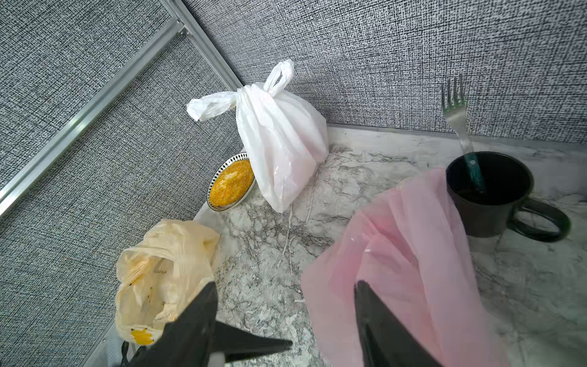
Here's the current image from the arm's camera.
how far is the hand from the black mug at (485, 219) at the finger tips
I need it in centimeters.

31.8 cm

Could you tell me how far to the left or right the fork at (456, 111) is from the fingers (centimeters)?

Right by 22.7 cm

Tell me the gap between the fingertips and the white bag at (279, 137). I need it in centimeters.

37.6 cm

Teleop check: in the wrist view, should I jog up or down to line up with the fork at (456, 111), and how far (centimeters)?

Up by 3.9 cm

